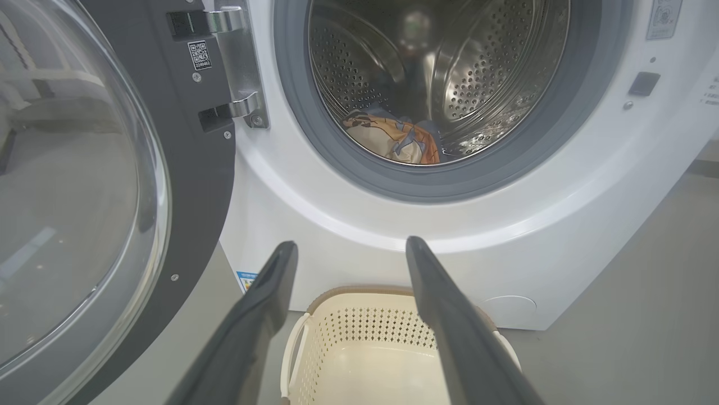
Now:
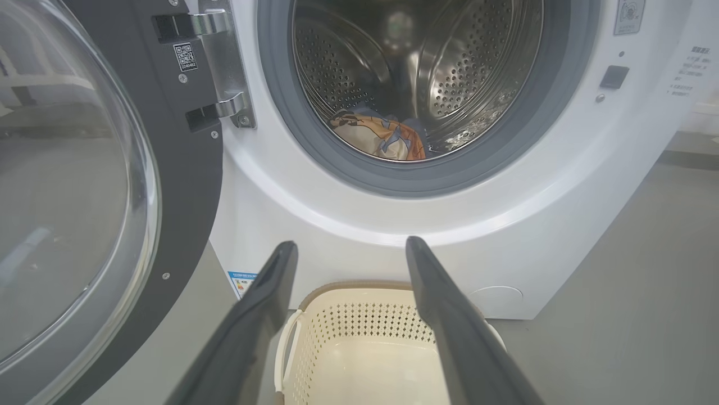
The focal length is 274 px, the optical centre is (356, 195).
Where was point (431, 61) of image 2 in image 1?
[448, 62]
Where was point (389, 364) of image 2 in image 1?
[396, 371]
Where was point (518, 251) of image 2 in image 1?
[534, 261]
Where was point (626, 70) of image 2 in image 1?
[656, 76]
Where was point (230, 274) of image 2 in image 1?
[239, 275]
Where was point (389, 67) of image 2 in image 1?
[404, 68]
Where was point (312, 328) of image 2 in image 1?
[319, 331]
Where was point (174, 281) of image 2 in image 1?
[183, 283]
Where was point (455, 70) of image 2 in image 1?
[471, 71]
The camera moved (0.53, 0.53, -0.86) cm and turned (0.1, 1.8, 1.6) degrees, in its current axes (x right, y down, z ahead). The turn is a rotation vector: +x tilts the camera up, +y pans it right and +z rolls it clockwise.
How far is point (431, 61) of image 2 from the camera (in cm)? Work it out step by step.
Match in image 1: (448, 62)
Lens distortion: small
With the camera's turn undone = (448, 62) rotated by (-0.1, -1.8, -1.6) degrees = (435, 62)
Disparity in x = 435 - 431 = 4 px, too small to triangulate
Depth by eye ≈ 60.0 cm
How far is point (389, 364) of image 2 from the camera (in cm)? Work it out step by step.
Match in image 1: (396, 371)
Lens distortion: small
With the camera's turn undone = (396, 371) rotated by (-0.1, -1.8, -1.6) degrees = (392, 370)
Disparity in y = 370 - 364 = 6 px, too small to triangulate
Depth by eye ≈ 47.2 cm
